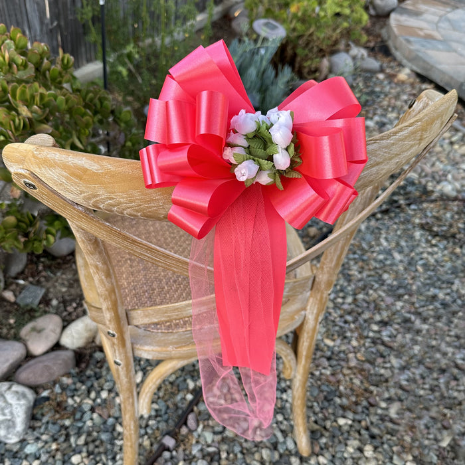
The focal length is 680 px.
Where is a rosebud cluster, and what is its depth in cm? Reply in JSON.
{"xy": [262, 147], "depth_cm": 81.9}
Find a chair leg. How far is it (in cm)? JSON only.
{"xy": [304, 374], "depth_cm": 139.0}
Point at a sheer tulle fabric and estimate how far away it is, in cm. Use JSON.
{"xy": [241, 313], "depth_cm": 96.3}
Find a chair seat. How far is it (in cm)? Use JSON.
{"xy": [173, 289], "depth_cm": 128.1}
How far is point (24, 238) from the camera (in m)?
1.53
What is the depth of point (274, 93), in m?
2.04
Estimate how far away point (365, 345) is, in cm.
176.4
